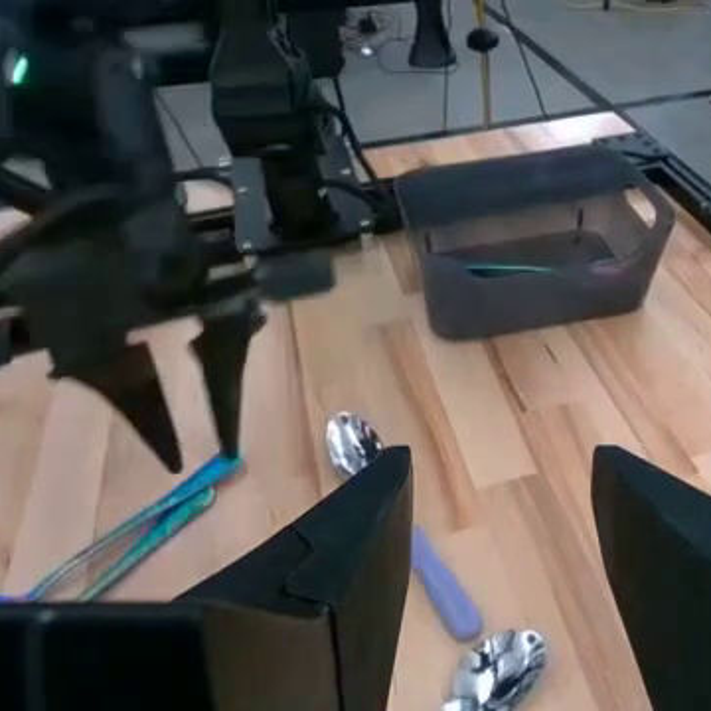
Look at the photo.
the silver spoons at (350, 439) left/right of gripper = Left
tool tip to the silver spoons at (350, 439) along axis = 0.27 meters
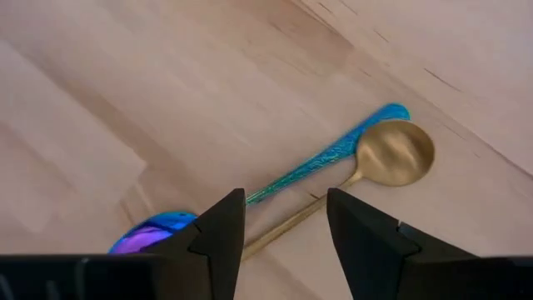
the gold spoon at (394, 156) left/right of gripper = Right
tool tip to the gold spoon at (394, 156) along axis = 0.05 meters
